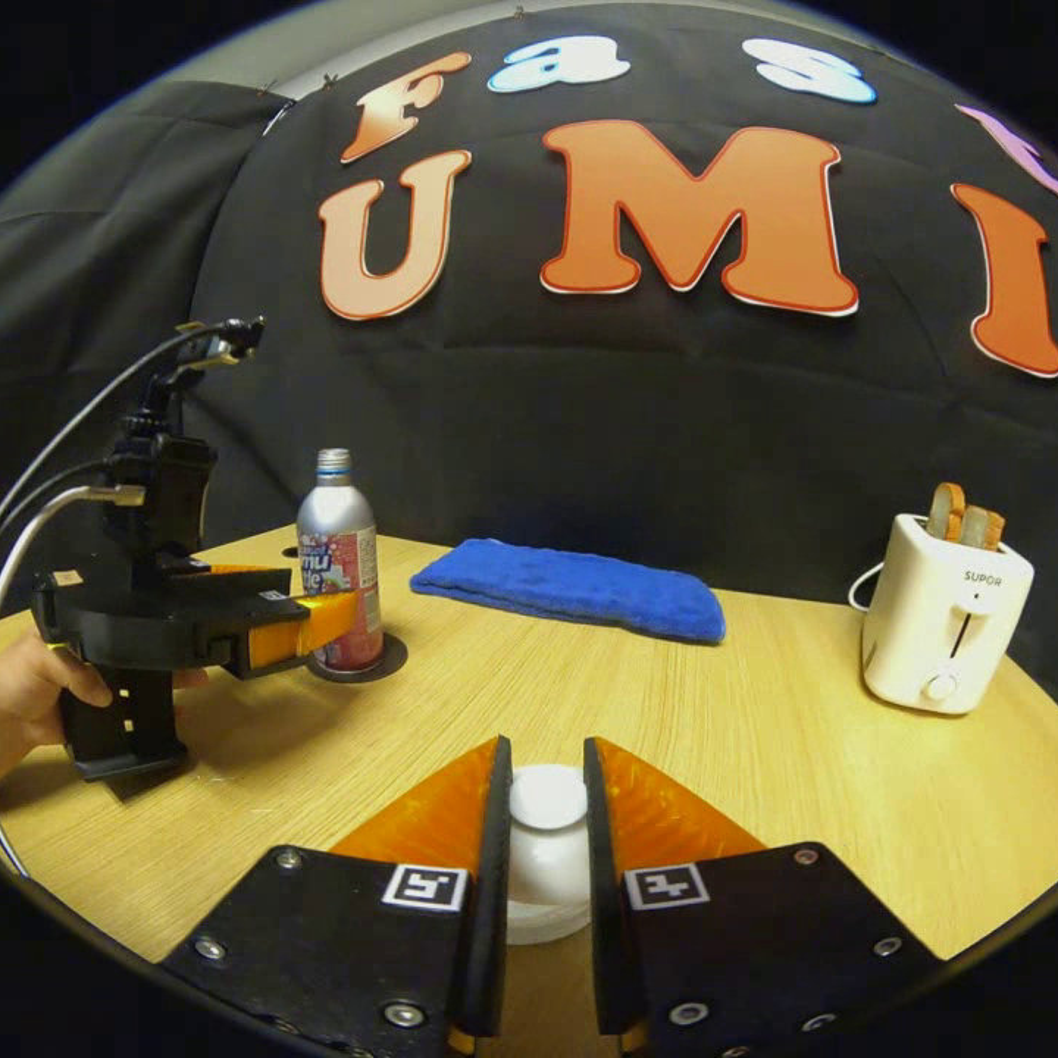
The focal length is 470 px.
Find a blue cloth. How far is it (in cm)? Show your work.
Pixel: (541, 582)
Edge pixels: (431, 562), (721, 612)
Size in the image = √((721 − 431)² + (612 − 562)²) = 294 px
Real size ≈ 36.6 cm
Depth = focal length × real size ÷ size in the image = 470 × 36.6 ÷ 294 = 58.5 cm
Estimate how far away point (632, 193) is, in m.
0.42
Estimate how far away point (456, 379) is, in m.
0.62
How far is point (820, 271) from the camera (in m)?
0.38
